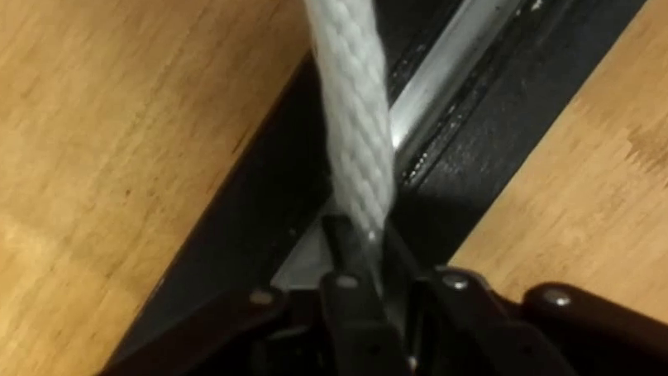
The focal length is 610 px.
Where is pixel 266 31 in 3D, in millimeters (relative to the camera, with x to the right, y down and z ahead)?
(-25, -57, 220)

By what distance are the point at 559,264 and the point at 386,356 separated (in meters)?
0.170

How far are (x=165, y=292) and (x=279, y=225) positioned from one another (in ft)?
0.133

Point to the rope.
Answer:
(343, 42)

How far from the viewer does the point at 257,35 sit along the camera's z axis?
0.720 ft

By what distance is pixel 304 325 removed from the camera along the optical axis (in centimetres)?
12.2

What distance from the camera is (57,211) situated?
225mm

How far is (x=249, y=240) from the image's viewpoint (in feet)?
0.582

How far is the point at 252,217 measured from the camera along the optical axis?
17.6 centimetres

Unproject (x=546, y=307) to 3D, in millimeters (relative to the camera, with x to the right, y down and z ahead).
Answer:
(41, 23, 123)

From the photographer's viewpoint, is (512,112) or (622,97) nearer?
(512,112)

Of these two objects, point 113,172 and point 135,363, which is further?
point 113,172

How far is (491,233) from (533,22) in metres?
0.093

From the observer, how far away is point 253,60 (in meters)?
0.221

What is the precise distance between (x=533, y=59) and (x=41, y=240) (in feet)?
0.609

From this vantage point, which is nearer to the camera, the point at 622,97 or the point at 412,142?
the point at 412,142

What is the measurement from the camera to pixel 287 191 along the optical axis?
0.175 meters

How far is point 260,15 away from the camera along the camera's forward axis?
218mm
